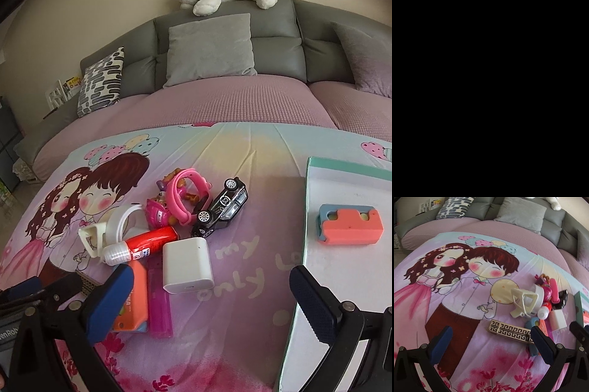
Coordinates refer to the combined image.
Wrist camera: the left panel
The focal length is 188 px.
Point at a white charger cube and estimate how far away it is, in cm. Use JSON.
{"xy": [187, 265], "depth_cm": 14.8}
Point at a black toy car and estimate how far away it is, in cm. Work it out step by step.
Position in the image: (222, 209)
Edges: (199, 236), (243, 182)
Size in the image = sqrt((243 - 199)**2 + (236 - 182)**2) = 70 px
Actual size ~ 7.0 cm
Depth = focal length * actual size / size in the image = 188 * 7.0 / 70 = 18.8 cm
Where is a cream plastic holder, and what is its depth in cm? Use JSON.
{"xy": [94, 239], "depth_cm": 16.5}
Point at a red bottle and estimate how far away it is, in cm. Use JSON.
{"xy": [146, 243], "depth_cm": 16.3}
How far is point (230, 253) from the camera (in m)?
0.173
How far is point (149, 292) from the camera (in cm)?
15.3
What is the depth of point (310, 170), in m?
0.193
